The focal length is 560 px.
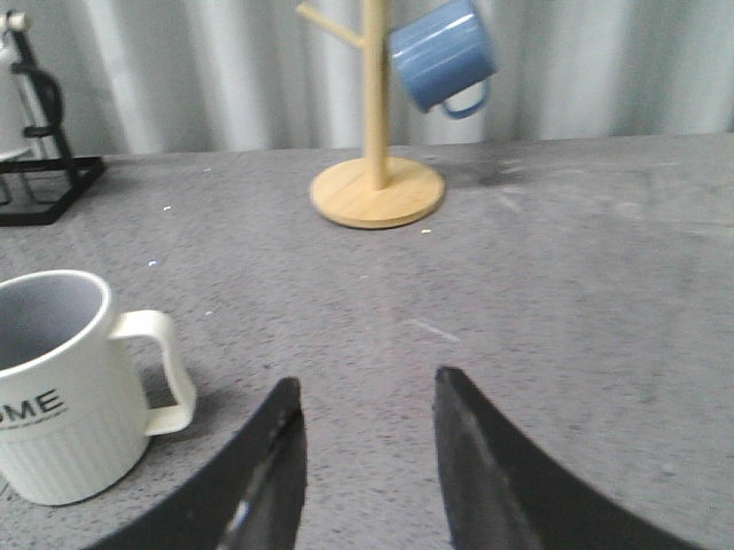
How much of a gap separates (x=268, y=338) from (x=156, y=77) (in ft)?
1.357

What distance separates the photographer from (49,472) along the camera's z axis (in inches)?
10.48

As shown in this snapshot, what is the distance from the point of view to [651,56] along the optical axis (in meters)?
0.607

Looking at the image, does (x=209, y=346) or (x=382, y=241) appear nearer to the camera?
(x=209, y=346)

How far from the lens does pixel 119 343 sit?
27.1 cm

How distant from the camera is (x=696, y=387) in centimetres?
32.0

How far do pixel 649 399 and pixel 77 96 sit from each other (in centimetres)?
67.1

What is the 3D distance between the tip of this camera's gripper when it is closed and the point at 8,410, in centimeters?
19.7

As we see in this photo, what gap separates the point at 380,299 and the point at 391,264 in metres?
0.047

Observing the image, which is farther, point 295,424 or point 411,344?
point 411,344

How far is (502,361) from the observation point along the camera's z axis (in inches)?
13.71

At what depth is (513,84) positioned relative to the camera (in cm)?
63.0

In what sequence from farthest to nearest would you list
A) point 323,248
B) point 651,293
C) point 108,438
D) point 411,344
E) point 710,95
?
point 710,95 > point 323,248 > point 651,293 > point 411,344 > point 108,438

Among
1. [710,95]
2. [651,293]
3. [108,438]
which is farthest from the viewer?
[710,95]

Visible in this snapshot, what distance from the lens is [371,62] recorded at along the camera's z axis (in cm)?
46.1

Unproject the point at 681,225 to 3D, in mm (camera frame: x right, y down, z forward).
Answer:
(256, -31, 468)

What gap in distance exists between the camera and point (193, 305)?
1.372 feet

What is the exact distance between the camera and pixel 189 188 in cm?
59.2

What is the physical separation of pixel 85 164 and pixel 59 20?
0.158 meters

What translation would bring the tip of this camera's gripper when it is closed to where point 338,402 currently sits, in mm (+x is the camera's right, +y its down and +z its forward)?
(-20, 50, 211)

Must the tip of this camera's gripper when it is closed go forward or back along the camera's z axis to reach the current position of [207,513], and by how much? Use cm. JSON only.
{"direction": "back", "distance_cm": 4.8}

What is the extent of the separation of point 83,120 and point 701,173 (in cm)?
68.4

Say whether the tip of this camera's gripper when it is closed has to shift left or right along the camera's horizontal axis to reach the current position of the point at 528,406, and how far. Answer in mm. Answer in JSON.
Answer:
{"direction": "right", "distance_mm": 87}

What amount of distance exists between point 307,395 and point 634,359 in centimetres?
19.8

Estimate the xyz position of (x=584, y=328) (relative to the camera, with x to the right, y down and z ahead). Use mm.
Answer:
(139, 43, 369)

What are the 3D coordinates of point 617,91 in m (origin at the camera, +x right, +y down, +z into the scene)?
(0.271, -0.190, 0.625)

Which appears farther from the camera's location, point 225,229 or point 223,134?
point 223,134
